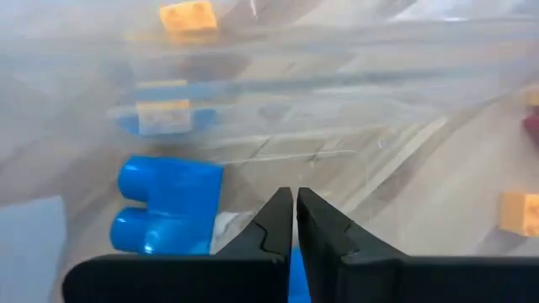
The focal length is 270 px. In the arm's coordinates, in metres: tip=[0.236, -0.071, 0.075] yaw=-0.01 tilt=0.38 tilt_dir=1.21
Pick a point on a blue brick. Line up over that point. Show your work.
Blue brick: pixel (169, 205)
Where the gripper would land: (269, 180)
Offset right in the picture ≈ -0.061 m
Offset up in the picture ≈ -0.010 m
Picture right, in the arm's axes = (cos(yaw), sin(yaw)) = (cos(-0.01), sin(-0.01)) = (1.000, -0.010)
Picture up, in the arm's axes = (-sin(yaw), cos(yaw)) = (0.010, 1.000)
Move = offset right × picture right + offset up × picture up = -0.061 × (1.000, -0.010) + (-0.010) × (0.010, 1.000) = (-0.061, -0.009) m
Target = tip + move = (0.236, -0.071) + (-0.061, -0.009) = (0.175, -0.080) m
Distance to move = √((-0.061)² + (-0.009)²) = 0.062 m
Lined up to begin with (within 0.02 m)? 0.062 ≥ 0.02, so no
